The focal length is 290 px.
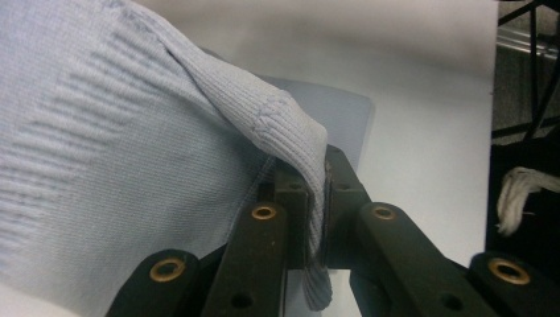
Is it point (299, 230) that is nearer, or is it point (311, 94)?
point (299, 230)

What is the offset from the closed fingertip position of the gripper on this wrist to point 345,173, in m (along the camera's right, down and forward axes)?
(0.011, -0.003, -0.021)

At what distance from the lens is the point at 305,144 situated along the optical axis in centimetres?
9.3

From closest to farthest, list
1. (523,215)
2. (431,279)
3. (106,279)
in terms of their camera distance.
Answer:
1. (431,279)
2. (106,279)
3. (523,215)

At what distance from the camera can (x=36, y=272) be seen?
0.14m

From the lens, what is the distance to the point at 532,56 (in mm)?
838

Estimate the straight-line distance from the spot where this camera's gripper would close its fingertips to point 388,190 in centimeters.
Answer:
8.4

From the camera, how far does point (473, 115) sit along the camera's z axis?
0.630 ft

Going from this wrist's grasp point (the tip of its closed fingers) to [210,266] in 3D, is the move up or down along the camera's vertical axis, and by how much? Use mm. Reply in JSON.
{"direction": "down", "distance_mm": 18}

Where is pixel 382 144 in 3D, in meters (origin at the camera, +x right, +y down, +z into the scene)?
(0.067, -0.009, 0.187)

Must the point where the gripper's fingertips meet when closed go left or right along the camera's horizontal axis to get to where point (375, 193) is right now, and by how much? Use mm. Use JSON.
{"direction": "right", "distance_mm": 49}

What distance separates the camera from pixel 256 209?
0.249 feet

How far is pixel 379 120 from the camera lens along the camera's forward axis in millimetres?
193

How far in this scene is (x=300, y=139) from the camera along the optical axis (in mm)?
93

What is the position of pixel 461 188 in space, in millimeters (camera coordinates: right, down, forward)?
(111, 18, 174)

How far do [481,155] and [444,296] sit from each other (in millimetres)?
167

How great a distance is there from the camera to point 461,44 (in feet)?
0.71

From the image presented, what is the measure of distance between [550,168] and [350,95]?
0.551 ft

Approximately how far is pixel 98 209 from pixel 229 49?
14.8 cm

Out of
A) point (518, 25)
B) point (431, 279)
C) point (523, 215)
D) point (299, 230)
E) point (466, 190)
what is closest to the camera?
point (431, 279)

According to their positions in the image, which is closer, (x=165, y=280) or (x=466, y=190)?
(x=165, y=280)

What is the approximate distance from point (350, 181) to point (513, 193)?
19.1cm

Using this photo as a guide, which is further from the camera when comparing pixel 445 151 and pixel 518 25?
pixel 518 25

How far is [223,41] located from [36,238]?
6.87 inches

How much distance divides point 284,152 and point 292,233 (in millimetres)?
25

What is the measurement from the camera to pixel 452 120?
191 mm

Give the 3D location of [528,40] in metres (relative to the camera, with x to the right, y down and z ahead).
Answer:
(0.781, -0.372, 0.894)
